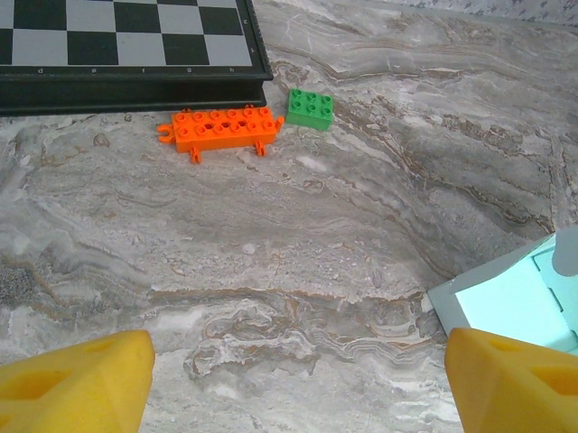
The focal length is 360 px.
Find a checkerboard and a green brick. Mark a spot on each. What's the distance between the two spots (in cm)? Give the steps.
Checkerboard: pixel (127, 37), depth: about 32.5 cm
Green brick: pixel (309, 107), depth: about 37.3 cm
Difference in the image plane: about 17.8 cm
Depth difference = 37.3 - 32.5 = 4.8 cm
Distance = sqrt(difference in the image plane^2 + depth difference^2) = sqrt(17.8^2 + 4.8^2) = 18.4 cm
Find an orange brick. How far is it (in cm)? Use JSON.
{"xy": [227, 129], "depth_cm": 33.9}
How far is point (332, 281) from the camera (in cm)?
32.4
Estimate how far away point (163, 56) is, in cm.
32.6
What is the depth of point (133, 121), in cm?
33.8
